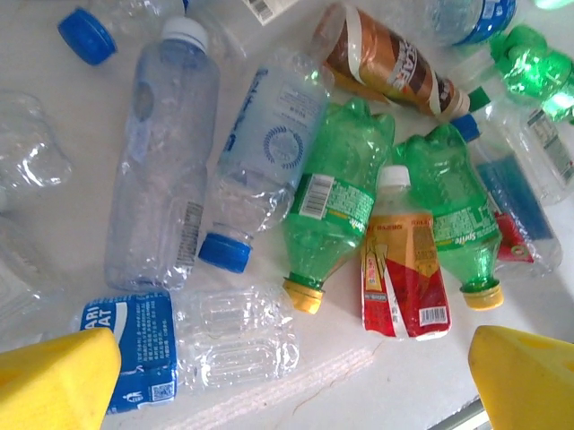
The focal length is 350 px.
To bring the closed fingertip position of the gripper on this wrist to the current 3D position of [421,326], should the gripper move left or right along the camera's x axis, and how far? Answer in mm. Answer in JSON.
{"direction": "right", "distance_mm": 93}

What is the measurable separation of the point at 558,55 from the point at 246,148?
0.35 metres

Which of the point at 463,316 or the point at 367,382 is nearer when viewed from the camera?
the point at 367,382

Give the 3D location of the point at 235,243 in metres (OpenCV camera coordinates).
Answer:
(-0.035, 0.019, 0.235)

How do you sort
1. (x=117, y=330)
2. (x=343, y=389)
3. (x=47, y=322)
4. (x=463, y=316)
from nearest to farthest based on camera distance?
1. (x=117, y=330)
2. (x=47, y=322)
3. (x=343, y=389)
4. (x=463, y=316)

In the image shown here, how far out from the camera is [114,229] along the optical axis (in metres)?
0.21

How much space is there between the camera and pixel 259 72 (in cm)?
24.5

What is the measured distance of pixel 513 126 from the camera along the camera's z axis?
32.6 cm

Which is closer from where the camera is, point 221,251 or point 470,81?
point 221,251

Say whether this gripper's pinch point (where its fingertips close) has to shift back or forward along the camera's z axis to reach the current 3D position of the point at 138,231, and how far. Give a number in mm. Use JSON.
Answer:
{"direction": "forward", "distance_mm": 110}

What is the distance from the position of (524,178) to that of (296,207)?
22.6 cm

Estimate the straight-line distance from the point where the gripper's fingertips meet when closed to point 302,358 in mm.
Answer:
197

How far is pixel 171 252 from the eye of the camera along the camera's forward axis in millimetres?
218

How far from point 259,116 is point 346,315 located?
17.5 cm

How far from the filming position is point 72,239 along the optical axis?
0.757ft

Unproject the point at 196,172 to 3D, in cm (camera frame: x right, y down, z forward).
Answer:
(-5.9, -2.7, 22.9)

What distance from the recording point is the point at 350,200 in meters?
0.24

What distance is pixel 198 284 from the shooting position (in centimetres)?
25.7

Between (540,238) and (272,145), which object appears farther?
(540,238)

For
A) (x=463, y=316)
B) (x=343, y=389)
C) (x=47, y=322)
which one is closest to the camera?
(x=47, y=322)

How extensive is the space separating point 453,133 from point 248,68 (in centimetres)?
17.6

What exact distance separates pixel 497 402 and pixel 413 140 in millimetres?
238

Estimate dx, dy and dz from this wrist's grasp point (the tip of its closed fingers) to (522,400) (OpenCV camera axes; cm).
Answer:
(4.8, 0.5, -2.0)

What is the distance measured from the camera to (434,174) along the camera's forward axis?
28.3 cm

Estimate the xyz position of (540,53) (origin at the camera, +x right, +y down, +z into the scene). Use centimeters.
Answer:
(25.4, -16.2, 35.1)

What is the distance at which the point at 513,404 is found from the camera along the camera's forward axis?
0.253 ft

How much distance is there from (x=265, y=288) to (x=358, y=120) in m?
0.14
